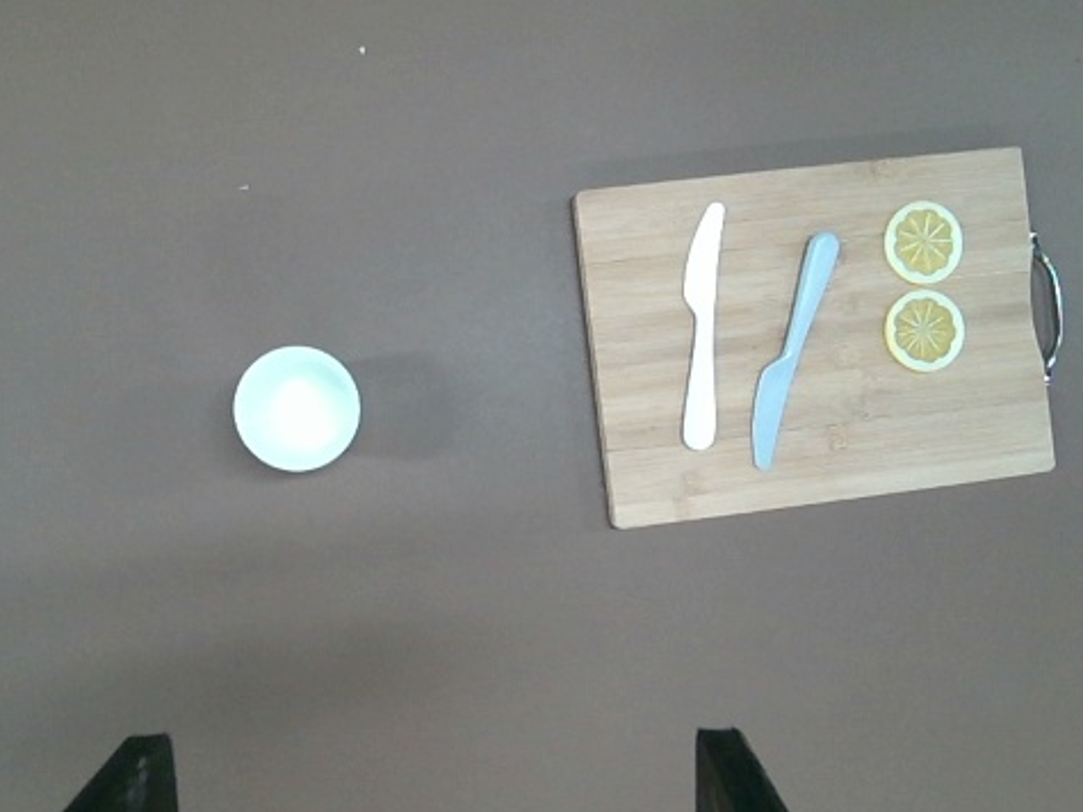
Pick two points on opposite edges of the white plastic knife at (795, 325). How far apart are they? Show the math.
True size ≈ 16.4 cm
Edges: (754, 457), (825, 233)
Size in pixels = √((825 - 754)² + (457 - 233)²) = 235 px
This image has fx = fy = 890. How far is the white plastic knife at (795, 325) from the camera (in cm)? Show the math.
Depth = focal length · true size / size in pixels = 890 · 16.4 / 235 = 62.1 cm
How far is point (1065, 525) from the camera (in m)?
0.650
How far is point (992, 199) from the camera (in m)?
0.633
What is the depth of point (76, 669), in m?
0.611
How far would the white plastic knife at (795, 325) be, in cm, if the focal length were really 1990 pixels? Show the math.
Depth = focal length · true size / size in pixels = 1990 · 16.4 / 235 = 138.9 cm
